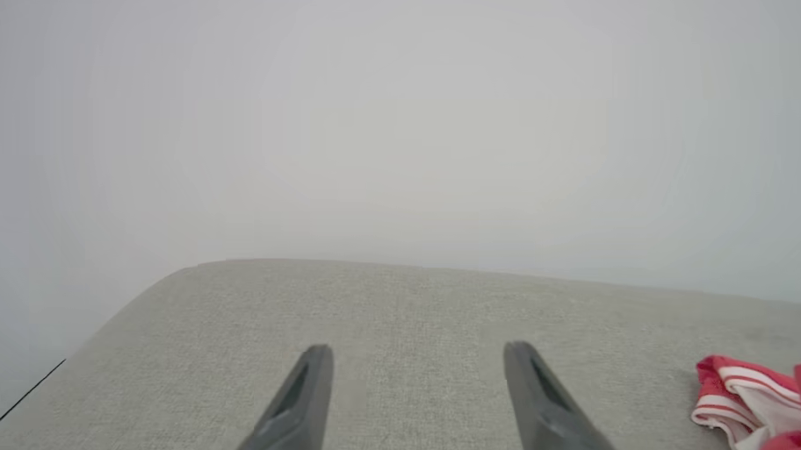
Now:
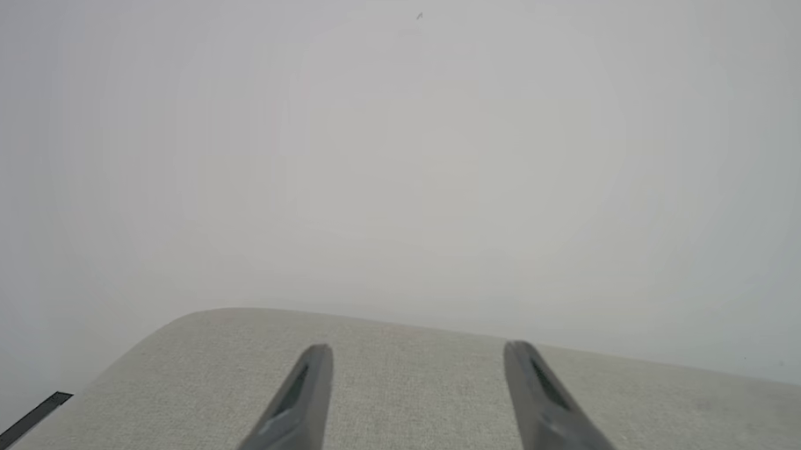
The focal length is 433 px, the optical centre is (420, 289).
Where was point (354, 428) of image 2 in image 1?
[366, 382]
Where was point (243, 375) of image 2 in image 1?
[241, 331]
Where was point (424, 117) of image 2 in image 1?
[423, 26]
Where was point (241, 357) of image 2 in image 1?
[237, 311]
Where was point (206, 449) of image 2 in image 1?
[203, 415]
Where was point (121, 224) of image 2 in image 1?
[100, 176]
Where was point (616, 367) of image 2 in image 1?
[653, 300]
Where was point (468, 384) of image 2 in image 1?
[489, 327]
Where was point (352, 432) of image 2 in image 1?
[364, 387]
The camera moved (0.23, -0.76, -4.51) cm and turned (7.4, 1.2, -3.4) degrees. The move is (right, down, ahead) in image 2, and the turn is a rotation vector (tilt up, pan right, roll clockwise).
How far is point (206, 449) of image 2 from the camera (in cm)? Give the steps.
In image 1: (203, 415)
Lens distortion: small
With the camera's turn undone = (203, 415) rotated by (-7.4, -1.2, 3.4) degrees = (172, 466)
Disparity in x = 172 - 206 = -34 px
Pixels from centre = 172 - 420 = -248 px
Depth = (focal length · move right - pixels from centre · move ahead) / disparity = (433 · 0.23 - (-248) · (-4.51)) / (-34) = (99.59 - 1118.48) / (-34) = -1018.89 / (-34) = 30.0 cm
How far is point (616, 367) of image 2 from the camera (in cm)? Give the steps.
In image 1: (653, 300)
Lens distortion: small
With the camera's turn undone = (653, 300) rotated by (-7.4, -1.2, 3.4) degrees = (642, 370)
Disparity in x = 642 - 616 = 26 px
Pixels from centre = 642 - 420 = 222 px
Depth = (focal length · move right - pixels from centre · move ahead) / disparity = (433 · 0.23 - 222 · (-4.51)) / 26 = (99.59 - (-1001.22)) / 26 = 1100.81 / 26 = 42.3 cm
